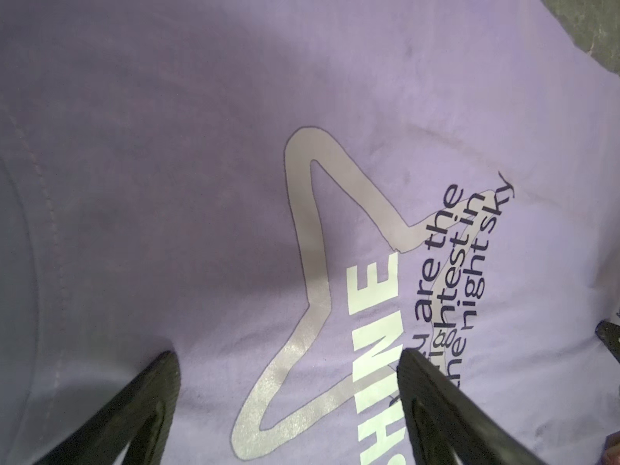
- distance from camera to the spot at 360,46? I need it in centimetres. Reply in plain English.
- The camera is separated from the spot at 360,46 by 10.9cm.
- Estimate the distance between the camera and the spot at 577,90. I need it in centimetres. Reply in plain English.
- Measured from the camera, the spot at 577,90 is 20.1cm away.
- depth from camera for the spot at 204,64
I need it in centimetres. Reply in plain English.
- From where the picture was taken, the spot at 204,64 is about 8.2cm away.
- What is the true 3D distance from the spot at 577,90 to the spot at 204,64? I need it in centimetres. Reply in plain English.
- The distance of the spot at 577,90 from the spot at 204,64 is about 25.9cm.
